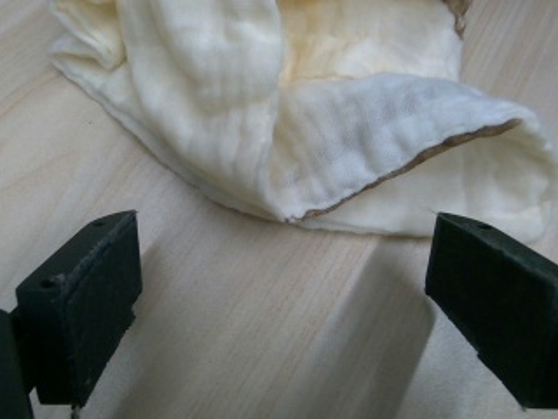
camera to pixel column 415, row 391 distance pls
(in cm) Just the number. -> 10.0
Depth check: is pixel column 246, row 58 in front of pixel column 532, row 145 from the camera's point of view? Return a boolean. -> true
pixel column 515, row 364 vs pixel column 292, row 364, which is further away -> pixel column 292, row 364
Estimate depth: pixel column 126, row 309. (in cm) Just the number. -> 8.1
